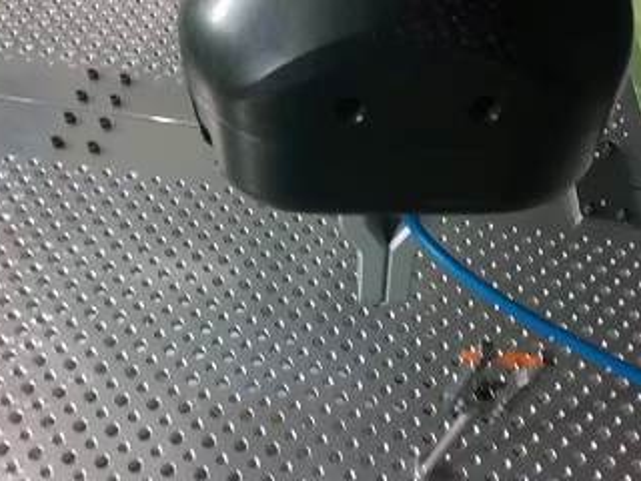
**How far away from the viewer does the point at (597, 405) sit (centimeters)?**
41.9

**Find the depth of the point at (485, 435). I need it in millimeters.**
398

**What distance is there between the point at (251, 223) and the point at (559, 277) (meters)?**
0.250

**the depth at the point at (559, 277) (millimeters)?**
481

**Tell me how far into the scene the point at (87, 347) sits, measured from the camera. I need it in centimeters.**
41.4

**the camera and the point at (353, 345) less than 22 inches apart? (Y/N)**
Y.

